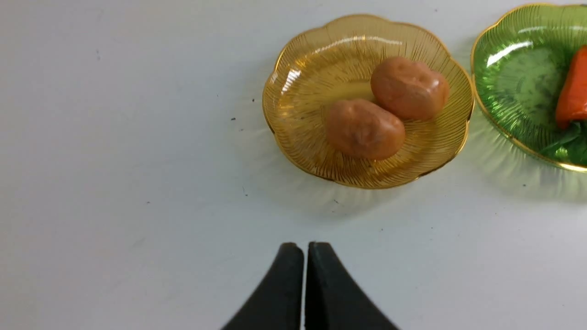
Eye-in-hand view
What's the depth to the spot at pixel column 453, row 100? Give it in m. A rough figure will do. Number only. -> 0.50
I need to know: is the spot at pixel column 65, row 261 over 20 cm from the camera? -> Yes.
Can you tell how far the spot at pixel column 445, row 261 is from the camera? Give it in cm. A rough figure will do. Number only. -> 45
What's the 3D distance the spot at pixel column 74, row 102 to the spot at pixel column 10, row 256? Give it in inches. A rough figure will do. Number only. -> 8
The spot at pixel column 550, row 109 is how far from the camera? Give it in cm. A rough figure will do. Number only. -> 52
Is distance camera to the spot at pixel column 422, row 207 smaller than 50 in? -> Yes.
